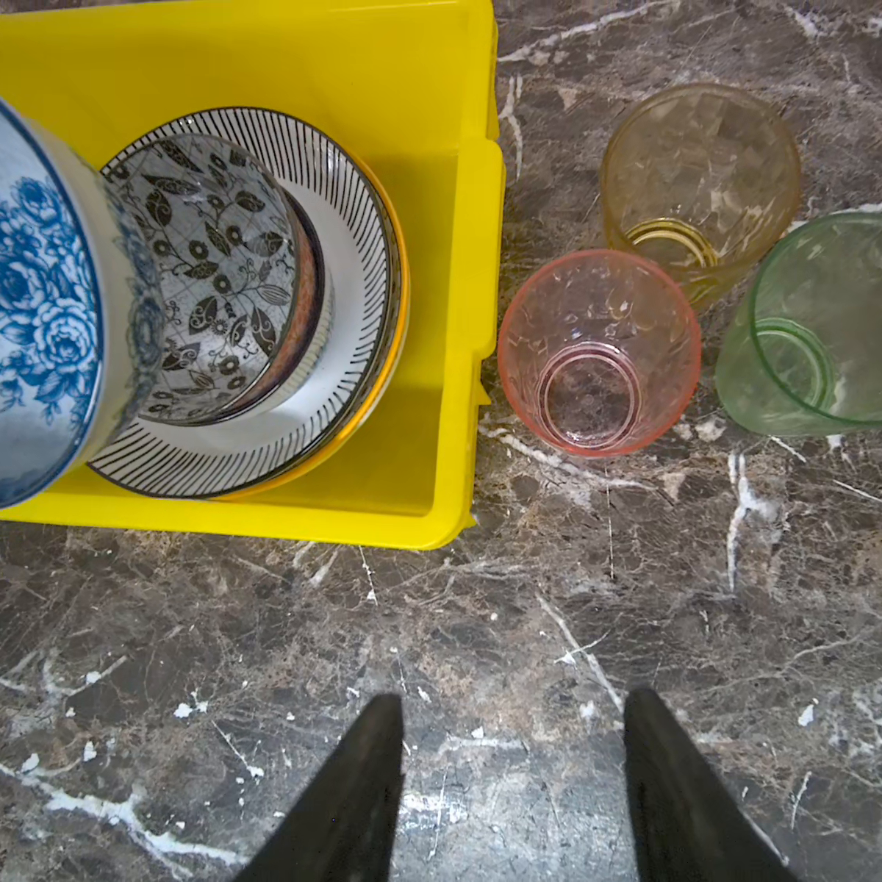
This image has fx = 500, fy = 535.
> To reach the green cup near (850, 338) from the image centre, should the gripper move away from or towards the image's right edge?
1) towards
2) away from
1)
> If the camera pans steadily, which direction, right or left, keeps the green cup near (850, 338) in view the longest?
1) left
2) right
2)
